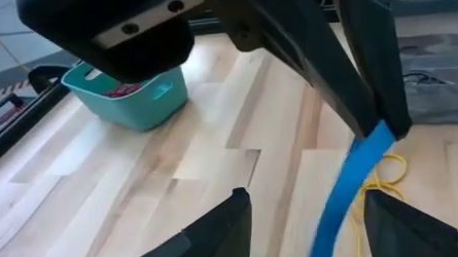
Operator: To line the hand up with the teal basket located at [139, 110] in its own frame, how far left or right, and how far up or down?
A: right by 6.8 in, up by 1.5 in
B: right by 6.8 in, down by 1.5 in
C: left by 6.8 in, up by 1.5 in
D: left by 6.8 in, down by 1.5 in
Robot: D
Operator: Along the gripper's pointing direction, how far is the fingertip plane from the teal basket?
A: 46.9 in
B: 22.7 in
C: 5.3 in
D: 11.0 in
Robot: D
